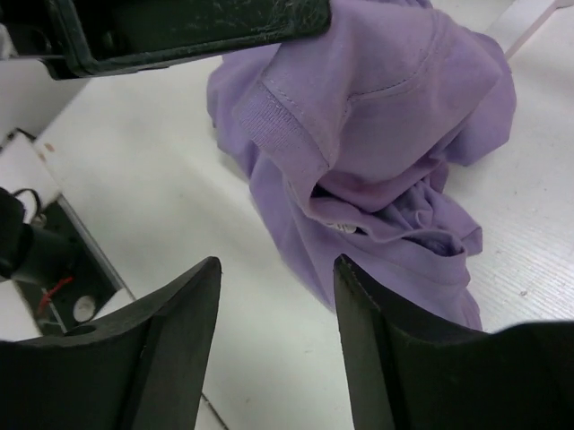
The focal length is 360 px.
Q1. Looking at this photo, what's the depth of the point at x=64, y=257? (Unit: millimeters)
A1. 418mm

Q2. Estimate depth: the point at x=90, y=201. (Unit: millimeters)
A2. 476mm

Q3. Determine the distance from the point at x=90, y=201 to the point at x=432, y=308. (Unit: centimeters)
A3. 44cm

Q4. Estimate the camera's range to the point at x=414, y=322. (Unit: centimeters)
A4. 8cm

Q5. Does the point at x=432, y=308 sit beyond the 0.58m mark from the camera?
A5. no

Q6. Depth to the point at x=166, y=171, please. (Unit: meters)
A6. 0.44m

